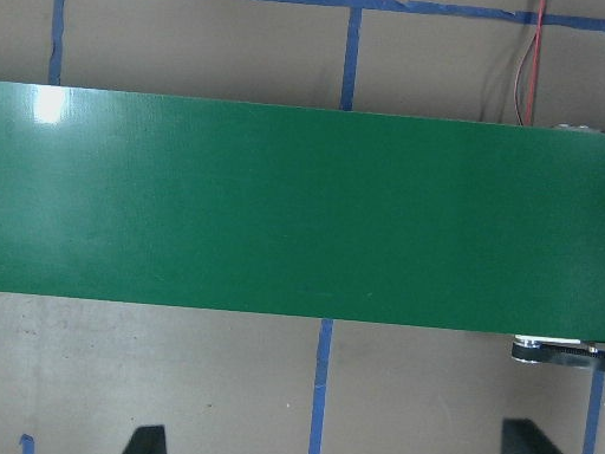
I need to know which of the spot at pixel (259, 105) and the spot at pixel (108, 435) is farther from the camera. Answer in JSON.
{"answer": "spot at pixel (108, 435)"}
I need to know which of the spot at pixel (443, 112) and the spot at pixel (451, 279) is farther from the camera. Answer in JSON.
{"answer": "spot at pixel (443, 112)"}
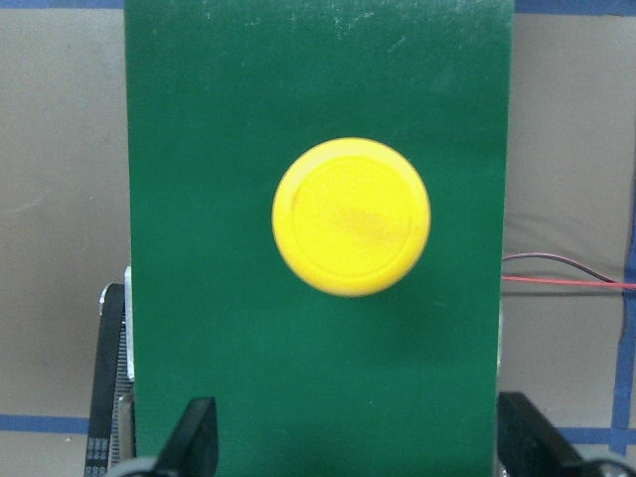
I need to know which of the spot at pixel (582, 79) and the spot at pixel (203, 270) is farther from the camera. Answer in JSON.
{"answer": "spot at pixel (582, 79)"}
I need to know which of the spot at pixel (535, 173) and the spot at pixel (306, 177) is farther from the camera. Answer in JSON.
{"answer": "spot at pixel (535, 173)"}
